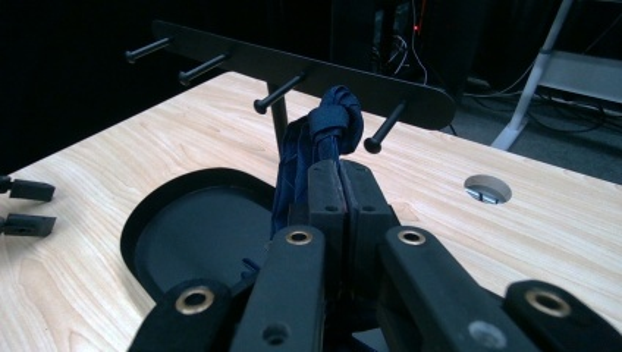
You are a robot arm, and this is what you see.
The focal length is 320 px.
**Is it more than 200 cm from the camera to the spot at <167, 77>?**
no

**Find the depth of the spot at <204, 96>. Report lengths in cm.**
roughly 60.2 cm

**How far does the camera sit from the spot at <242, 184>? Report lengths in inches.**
roughly 15.0 in

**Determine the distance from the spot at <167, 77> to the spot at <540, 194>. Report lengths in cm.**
roughly 107.9 cm

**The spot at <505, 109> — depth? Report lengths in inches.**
roughly 65.2 in

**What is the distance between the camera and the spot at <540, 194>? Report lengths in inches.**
roughly 13.8 in

